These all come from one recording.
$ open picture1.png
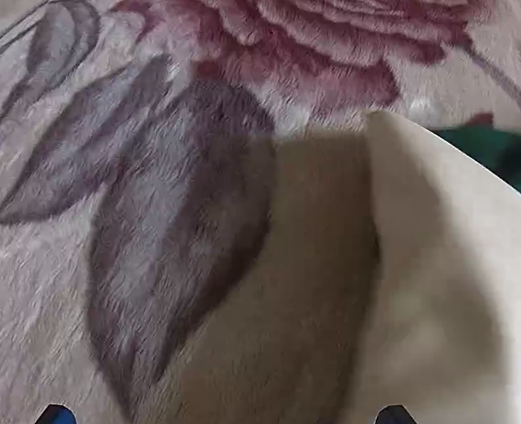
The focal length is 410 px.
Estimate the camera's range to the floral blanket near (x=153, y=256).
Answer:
25.9 centimetres
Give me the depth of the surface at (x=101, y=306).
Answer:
24.5 centimetres
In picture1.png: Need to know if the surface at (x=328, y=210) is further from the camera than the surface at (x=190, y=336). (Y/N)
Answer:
Y
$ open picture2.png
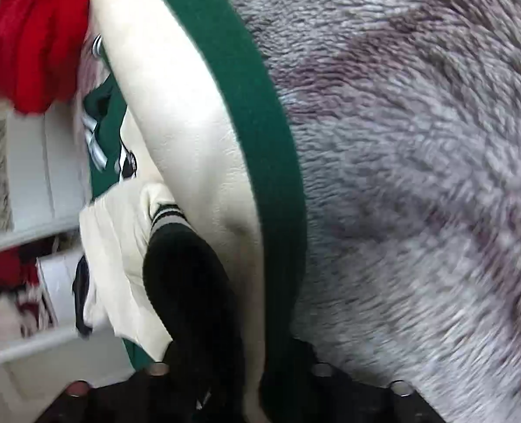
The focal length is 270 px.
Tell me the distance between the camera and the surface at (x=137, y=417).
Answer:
4.9 centimetres
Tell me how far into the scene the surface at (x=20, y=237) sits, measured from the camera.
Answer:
115.0 centimetres
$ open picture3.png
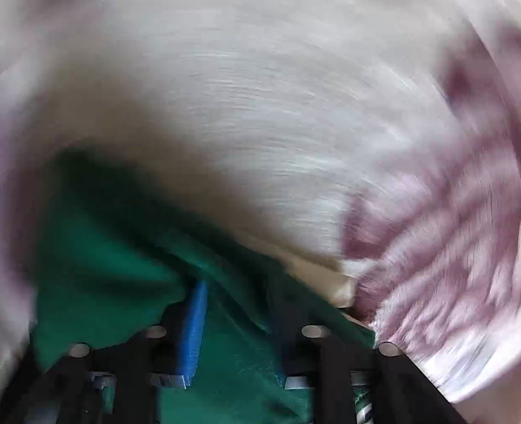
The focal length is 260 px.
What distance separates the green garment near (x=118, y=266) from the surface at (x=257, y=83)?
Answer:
12.5 centimetres
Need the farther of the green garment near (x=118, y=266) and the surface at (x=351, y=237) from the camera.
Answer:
The surface at (x=351, y=237)
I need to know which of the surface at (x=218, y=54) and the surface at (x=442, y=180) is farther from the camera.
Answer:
The surface at (x=442, y=180)
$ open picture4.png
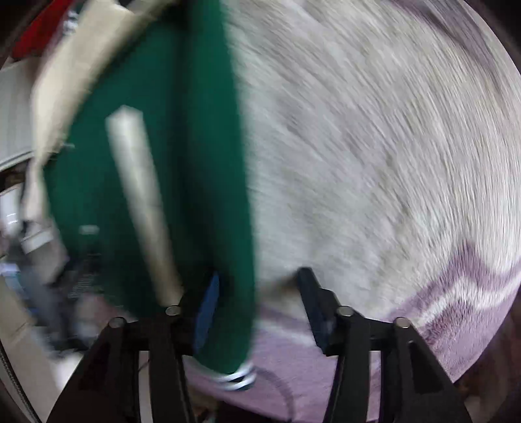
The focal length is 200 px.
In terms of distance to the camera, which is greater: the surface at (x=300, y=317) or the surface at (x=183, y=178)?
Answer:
The surface at (x=300, y=317)
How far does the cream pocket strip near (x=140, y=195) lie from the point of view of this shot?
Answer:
9.6 centimetres
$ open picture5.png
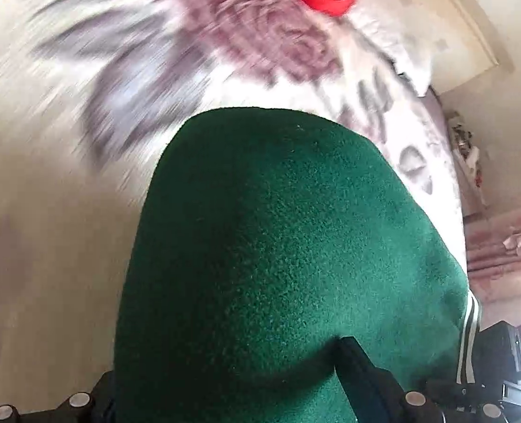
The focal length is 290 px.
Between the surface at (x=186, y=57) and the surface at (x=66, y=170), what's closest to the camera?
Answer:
The surface at (x=66, y=170)
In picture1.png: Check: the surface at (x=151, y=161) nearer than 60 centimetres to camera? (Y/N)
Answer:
Y
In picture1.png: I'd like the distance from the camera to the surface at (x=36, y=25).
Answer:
42.0 centimetres
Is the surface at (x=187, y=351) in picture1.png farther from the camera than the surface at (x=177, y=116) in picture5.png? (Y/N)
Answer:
N
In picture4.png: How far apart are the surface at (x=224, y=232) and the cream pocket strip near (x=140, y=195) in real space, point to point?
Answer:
5.2 centimetres
